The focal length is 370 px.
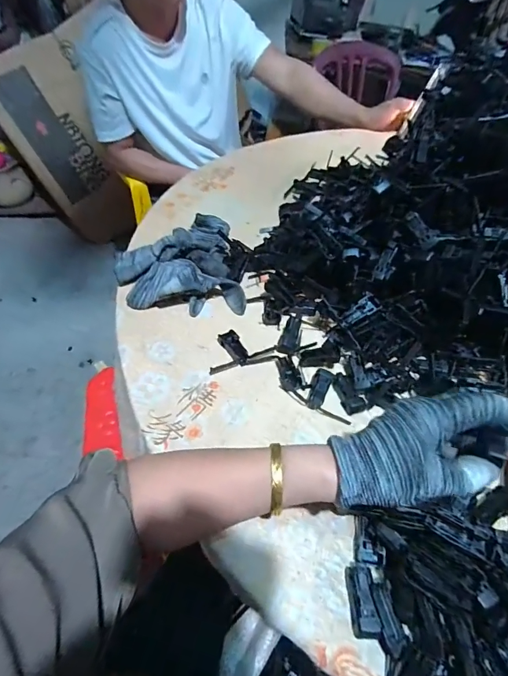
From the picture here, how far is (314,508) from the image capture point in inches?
12.80

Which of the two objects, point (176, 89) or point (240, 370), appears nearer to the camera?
point (240, 370)

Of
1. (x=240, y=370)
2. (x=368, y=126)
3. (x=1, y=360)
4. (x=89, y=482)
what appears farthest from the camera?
(x=1, y=360)

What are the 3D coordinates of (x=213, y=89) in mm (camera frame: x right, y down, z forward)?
(-121, -737, 1136)

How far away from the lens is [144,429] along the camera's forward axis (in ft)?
1.219

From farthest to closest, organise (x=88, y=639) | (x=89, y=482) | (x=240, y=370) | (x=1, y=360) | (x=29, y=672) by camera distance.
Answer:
(x=1, y=360)
(x=240, y=370)
(x=89, y=482)
(x=88, y=639)
(x=29, y=672)

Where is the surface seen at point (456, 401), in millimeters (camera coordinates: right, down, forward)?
(137, 44, 253)

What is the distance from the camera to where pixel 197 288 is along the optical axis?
0.462 m

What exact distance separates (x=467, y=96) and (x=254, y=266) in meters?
0.336

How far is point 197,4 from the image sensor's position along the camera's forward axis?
1.027 metres

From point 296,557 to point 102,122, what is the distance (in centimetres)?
122.5

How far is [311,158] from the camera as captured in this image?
81.4 cm

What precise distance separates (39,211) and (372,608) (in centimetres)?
280.7

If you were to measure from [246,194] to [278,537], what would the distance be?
59.6 cm

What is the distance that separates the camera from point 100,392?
73.5 centimetres

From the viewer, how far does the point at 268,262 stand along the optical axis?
1.778ft

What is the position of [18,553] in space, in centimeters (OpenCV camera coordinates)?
(-15.4, 14.1, 23.2)

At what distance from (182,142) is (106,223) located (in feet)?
3.619

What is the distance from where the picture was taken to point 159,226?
2.052 feet

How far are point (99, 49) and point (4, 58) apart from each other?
1.240m

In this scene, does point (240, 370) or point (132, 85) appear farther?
point (132, 85)

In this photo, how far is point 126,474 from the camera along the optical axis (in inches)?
11.26

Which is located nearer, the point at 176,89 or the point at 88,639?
the point at 88,639
